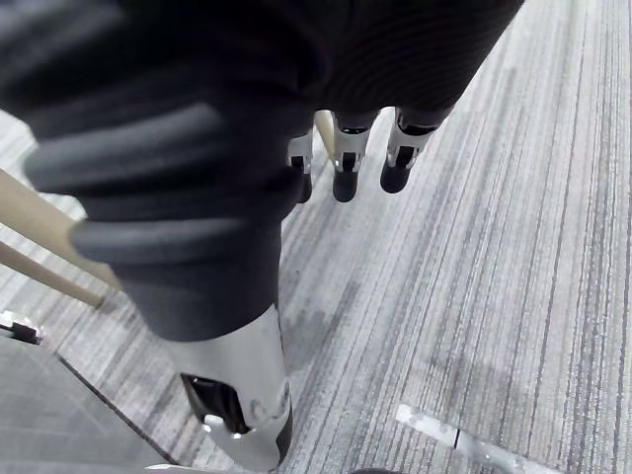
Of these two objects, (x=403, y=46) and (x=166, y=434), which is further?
(x=166, y=434)

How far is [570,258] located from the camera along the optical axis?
1.141ft

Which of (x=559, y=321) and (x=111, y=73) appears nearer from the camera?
(x=111, y=73)

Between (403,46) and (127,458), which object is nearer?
(403,46)

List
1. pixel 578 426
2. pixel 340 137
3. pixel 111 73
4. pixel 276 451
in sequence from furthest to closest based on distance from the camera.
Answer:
pixel 578 426 > pixel 340 137 > pixel 276 451 > pixel 111 73

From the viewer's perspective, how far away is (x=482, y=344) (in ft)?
1.096

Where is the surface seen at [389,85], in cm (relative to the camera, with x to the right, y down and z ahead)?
(1.9, -3.9, 7.2)

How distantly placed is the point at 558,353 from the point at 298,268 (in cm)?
33.1

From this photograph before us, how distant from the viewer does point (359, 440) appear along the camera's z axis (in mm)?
327

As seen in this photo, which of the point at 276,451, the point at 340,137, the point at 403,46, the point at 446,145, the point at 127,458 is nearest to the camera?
the point at 403,46

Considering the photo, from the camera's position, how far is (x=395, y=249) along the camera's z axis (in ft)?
1.413

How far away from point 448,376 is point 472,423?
0.152 ft

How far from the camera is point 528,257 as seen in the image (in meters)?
0.364

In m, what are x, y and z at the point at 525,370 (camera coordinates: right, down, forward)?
(0.225, 0.127, 0.309)

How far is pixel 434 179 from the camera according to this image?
1.545 ft

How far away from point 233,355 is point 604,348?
398mm

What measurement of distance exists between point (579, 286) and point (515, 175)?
17.5 cm

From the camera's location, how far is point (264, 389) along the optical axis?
0.223 feet

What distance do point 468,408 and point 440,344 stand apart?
68 millimetres

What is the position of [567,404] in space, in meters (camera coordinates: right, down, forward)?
(0.249, 0.151, 0.284)

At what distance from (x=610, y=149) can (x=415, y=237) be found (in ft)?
0.919

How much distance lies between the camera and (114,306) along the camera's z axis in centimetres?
58.5

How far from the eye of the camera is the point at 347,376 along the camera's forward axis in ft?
1.200
